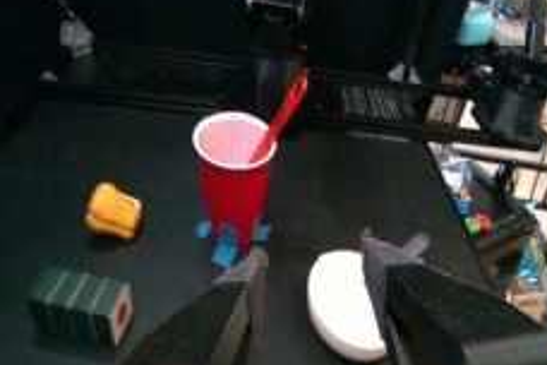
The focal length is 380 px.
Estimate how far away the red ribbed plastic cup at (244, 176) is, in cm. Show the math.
Actual size ≈ 7.3 cm
Edges: (203, 184), (269, 172)
Size in the image = √((269 - 203)² + (184 - 172)²) = 67 px
Depth = focal length × actual size / size in the image = 380 × 7.3 / 67 = 41.4 cm
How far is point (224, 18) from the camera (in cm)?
75.6
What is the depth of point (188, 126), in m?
0.619
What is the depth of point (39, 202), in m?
0.462
